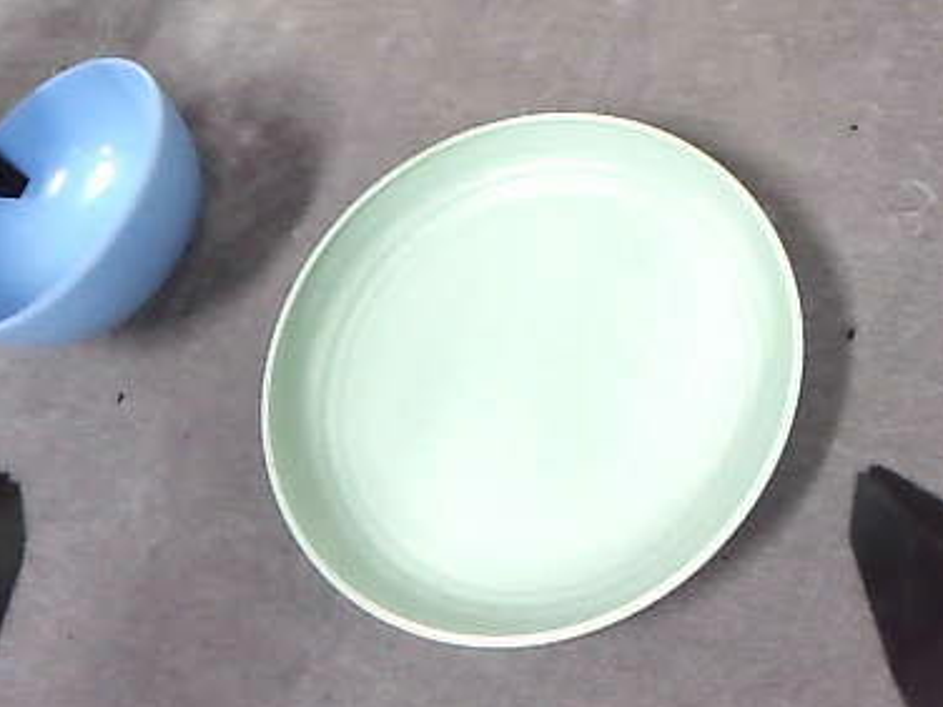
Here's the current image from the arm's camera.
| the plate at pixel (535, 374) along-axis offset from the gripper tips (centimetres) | 25.9 |
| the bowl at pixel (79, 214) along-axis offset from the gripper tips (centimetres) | 39.0 |
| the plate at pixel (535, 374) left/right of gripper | right |
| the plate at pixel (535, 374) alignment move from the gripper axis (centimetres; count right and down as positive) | (3.6, 12.3) |
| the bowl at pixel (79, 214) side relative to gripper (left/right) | left |
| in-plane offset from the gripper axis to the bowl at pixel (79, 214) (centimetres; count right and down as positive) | (-16.6, 10.9) |
